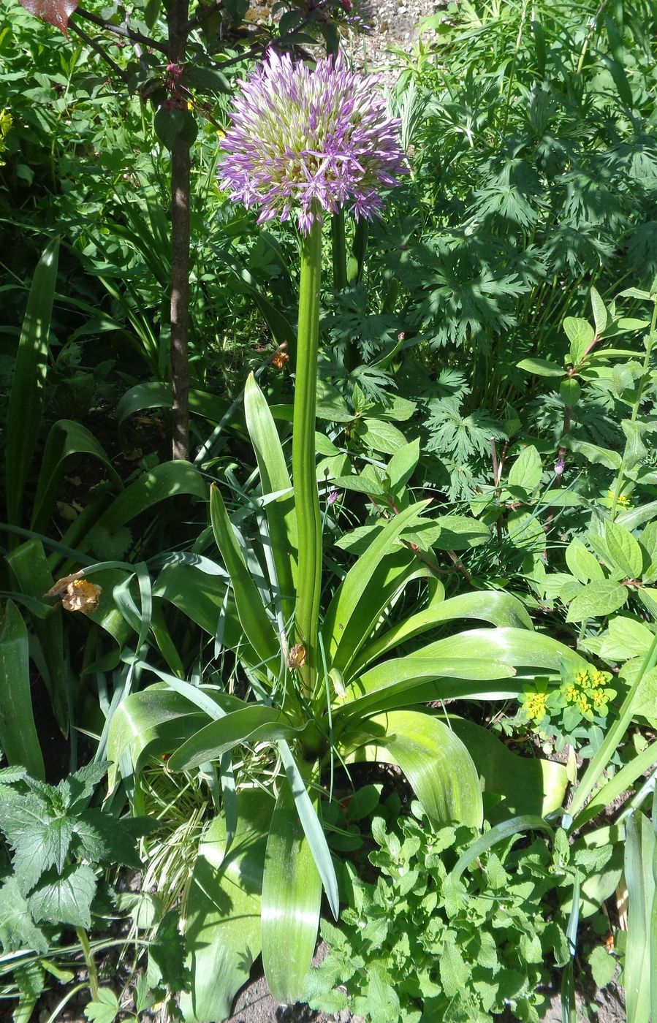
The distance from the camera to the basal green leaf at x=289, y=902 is 749 mm.
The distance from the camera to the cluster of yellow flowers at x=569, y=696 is 810 mm.
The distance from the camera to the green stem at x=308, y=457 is 720 mm.
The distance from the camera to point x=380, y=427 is 939 mm.
